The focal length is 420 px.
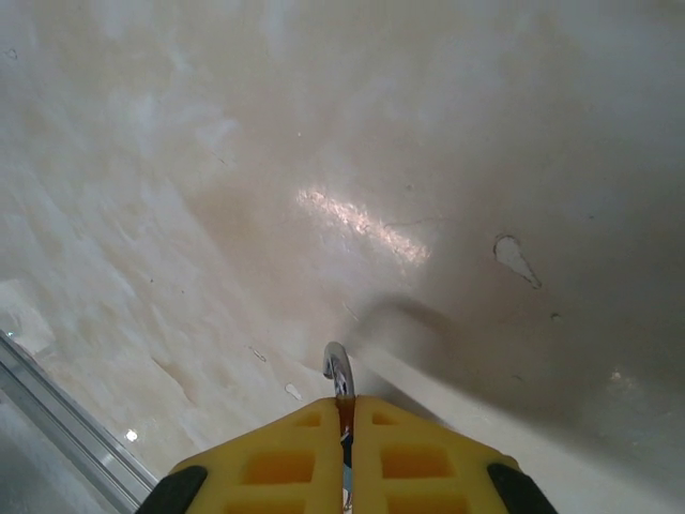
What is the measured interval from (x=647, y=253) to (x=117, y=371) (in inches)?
8.01

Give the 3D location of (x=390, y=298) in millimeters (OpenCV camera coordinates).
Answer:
(11, 9, 101)

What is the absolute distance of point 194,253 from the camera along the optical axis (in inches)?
5.26

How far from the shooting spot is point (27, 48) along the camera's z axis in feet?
0.466

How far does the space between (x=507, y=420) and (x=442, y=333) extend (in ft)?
0.081

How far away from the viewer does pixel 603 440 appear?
86 millimetres

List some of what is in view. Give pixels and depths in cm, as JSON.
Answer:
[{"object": "padlock", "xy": [338, 373], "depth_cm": 10.4}]

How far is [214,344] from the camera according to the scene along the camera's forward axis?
14.5 centimetres

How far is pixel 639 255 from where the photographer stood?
2.82 inches

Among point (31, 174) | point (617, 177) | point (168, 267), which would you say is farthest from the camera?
point (31, 174)

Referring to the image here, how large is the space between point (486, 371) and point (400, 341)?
0.021 m

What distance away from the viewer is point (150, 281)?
15.2cm

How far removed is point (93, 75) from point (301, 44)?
0.079 meters

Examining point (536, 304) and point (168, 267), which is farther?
point (168, 267)

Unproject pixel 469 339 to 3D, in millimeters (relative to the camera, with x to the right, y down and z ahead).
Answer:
(28, 18, 94)

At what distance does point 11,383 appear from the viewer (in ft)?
0.929

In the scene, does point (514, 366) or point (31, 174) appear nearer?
point (514, 366)

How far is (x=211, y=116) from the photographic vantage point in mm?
110
